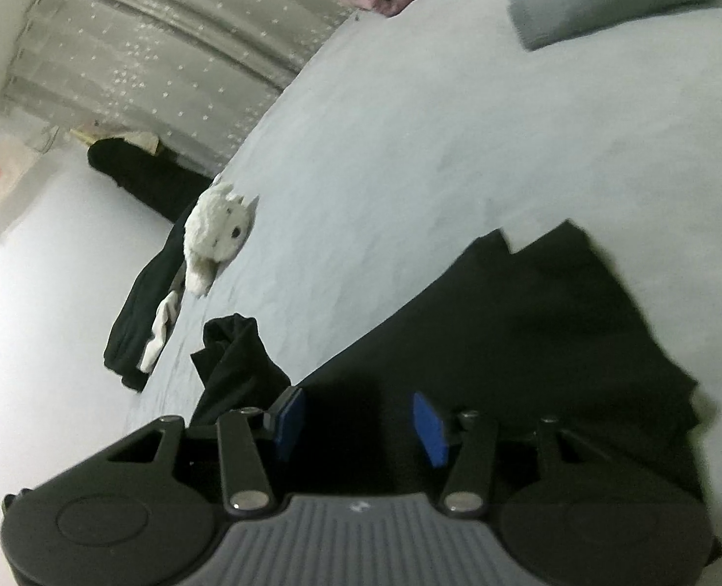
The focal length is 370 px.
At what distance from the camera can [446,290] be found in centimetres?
18.1

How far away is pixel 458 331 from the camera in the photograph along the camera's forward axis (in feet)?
0.541

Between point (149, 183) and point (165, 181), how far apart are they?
115mm

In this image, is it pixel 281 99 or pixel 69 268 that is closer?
pixel 281 99

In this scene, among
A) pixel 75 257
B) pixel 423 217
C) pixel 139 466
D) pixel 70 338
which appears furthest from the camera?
pixel 75 257

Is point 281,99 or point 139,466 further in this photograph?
point 281,99

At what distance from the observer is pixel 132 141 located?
200.2 cm

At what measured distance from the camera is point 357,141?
1.441ft

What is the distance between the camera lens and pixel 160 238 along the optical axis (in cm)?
216.9

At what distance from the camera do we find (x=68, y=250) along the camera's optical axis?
1633mm

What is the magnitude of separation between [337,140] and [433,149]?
0.243 meters

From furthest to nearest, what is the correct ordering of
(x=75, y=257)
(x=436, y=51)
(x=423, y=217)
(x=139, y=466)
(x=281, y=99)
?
(x=75, y=257), (x=281, y=99), (x=436, y=51), (x=423, y=217), (x=139, y=466)

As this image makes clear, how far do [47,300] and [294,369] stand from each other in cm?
195.0

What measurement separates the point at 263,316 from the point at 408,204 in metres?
0.230

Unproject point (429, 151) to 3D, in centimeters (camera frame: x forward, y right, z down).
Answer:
(30.3, 6.1, -12.6)

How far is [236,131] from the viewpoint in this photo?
2193mm

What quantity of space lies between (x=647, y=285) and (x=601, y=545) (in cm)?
13.1

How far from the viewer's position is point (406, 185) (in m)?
0.307

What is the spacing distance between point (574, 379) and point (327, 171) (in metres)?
0.421

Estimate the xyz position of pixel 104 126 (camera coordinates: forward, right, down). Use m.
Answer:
(1.921, -1.814, -1.213)

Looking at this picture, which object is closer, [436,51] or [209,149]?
[436,51]

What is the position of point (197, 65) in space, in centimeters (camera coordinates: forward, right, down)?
(179.9, -101.8, -144.5)

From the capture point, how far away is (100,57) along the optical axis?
5.082 feet
